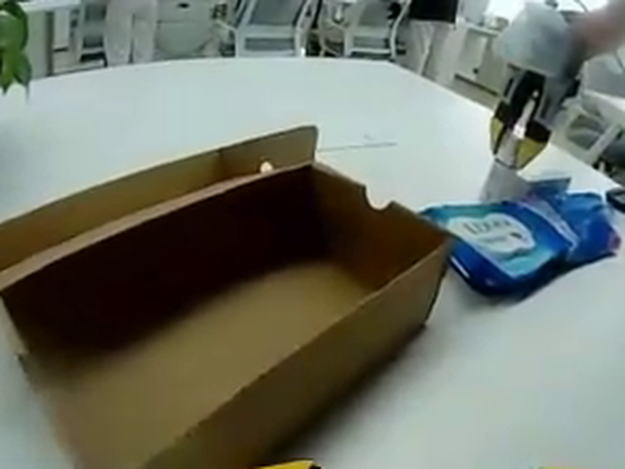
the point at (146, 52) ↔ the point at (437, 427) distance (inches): 111.7
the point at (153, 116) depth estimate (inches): 28.0
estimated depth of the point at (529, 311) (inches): 15.8
